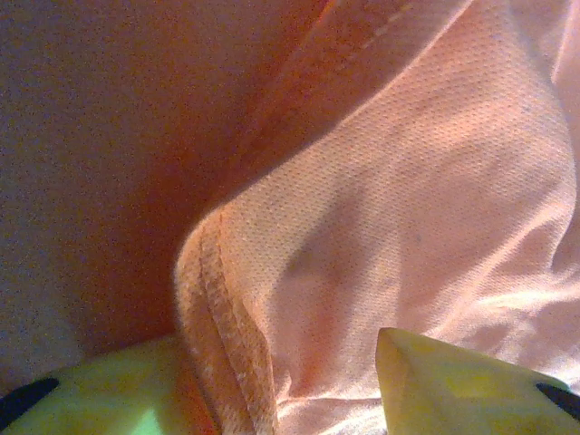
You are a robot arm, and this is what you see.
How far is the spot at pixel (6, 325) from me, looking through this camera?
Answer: Approximately 7.5 cm.
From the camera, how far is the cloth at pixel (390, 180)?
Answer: Approximately 9.5 cm.
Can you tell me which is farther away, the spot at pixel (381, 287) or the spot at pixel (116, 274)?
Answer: The spot at pixel (381, 287).
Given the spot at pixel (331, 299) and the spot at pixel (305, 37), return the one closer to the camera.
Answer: The spot at pixel (305, 37).
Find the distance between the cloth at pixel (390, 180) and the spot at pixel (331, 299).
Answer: Approximately 3.8 cm.
